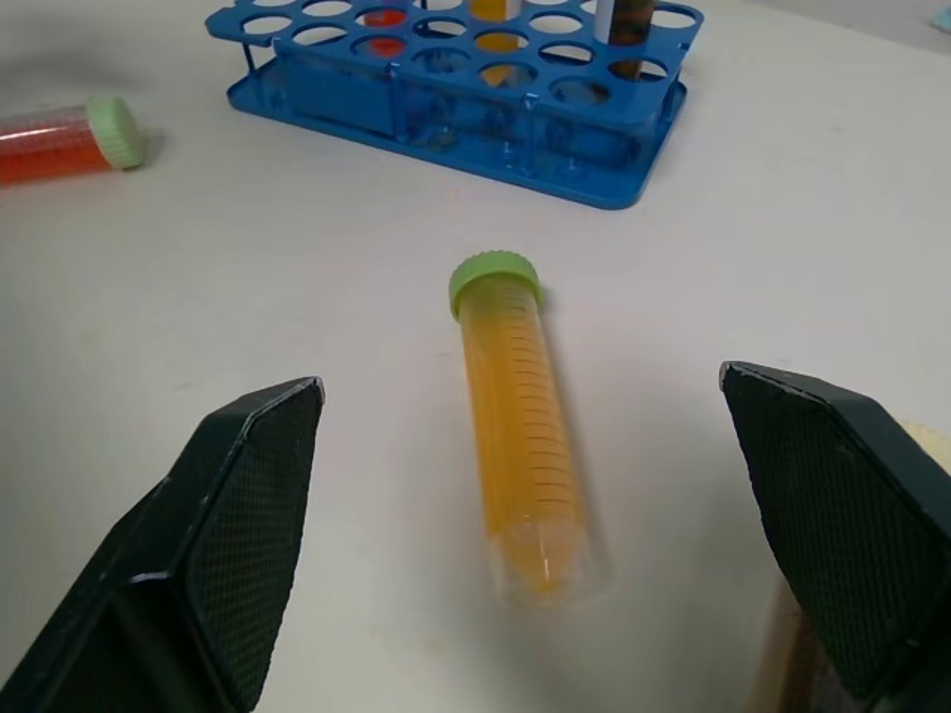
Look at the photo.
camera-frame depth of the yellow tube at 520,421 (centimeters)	17.5
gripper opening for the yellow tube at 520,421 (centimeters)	2.8
